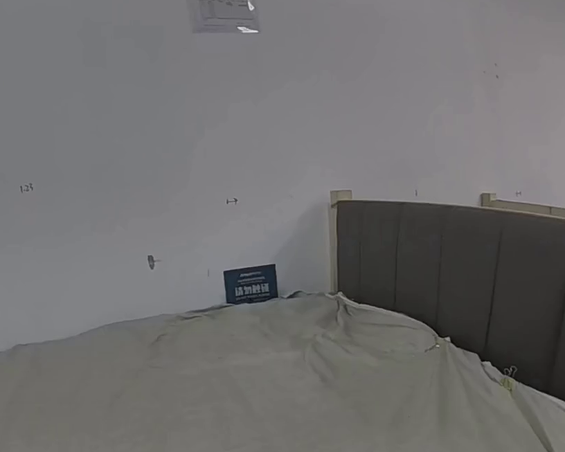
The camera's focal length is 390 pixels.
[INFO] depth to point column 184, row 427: 52.5 cm
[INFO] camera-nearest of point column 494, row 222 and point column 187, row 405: point column 187, row 405
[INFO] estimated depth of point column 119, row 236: 109.4 cm
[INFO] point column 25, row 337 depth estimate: 97.2 cm
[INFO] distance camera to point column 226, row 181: 122.5 cm
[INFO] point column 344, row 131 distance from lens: 138.6 cm
